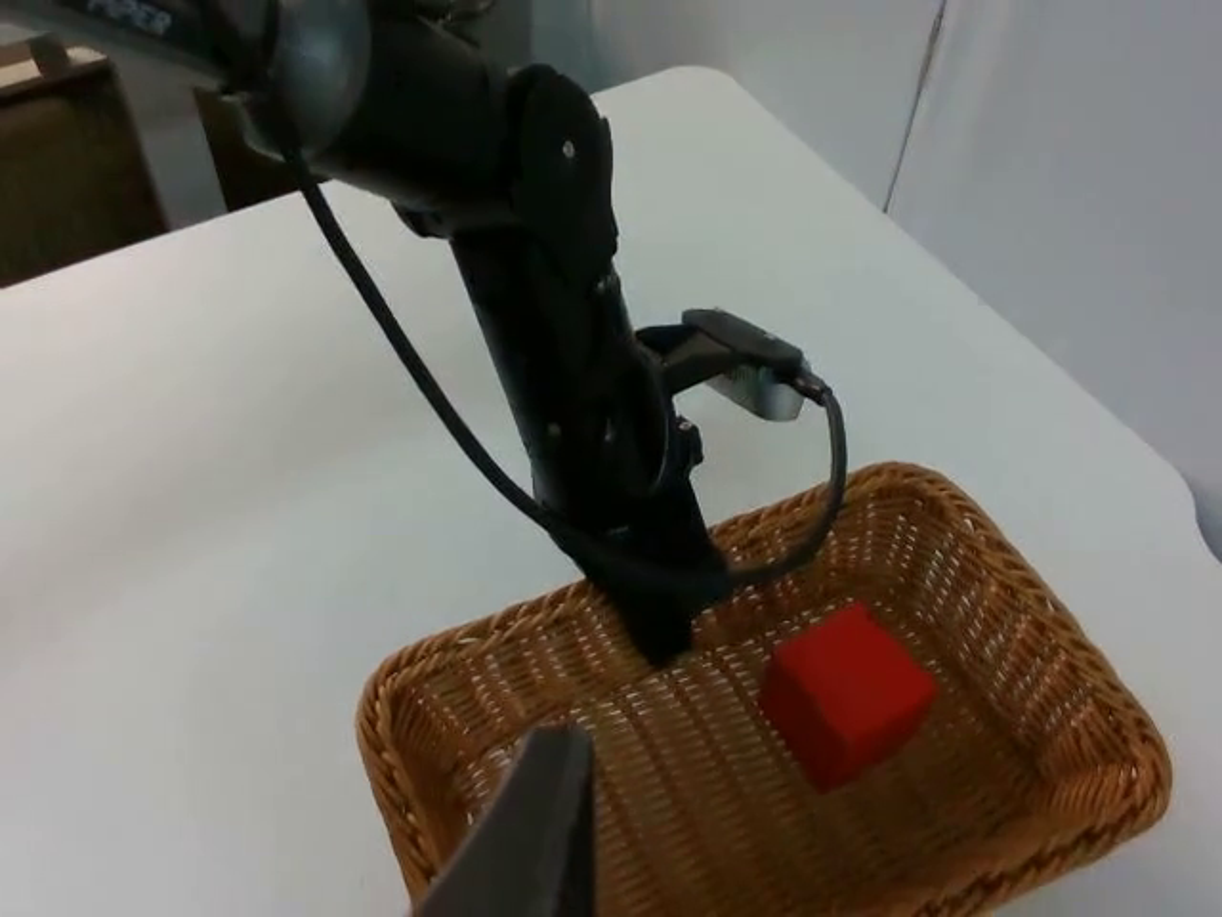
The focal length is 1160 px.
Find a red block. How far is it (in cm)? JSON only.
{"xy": [846, 696], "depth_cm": 48.2}
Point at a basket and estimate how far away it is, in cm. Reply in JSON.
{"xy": [1037, 765], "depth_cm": 52.1}
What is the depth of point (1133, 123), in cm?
58.8
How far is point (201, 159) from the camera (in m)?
1.165
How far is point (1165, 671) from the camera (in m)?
0.574
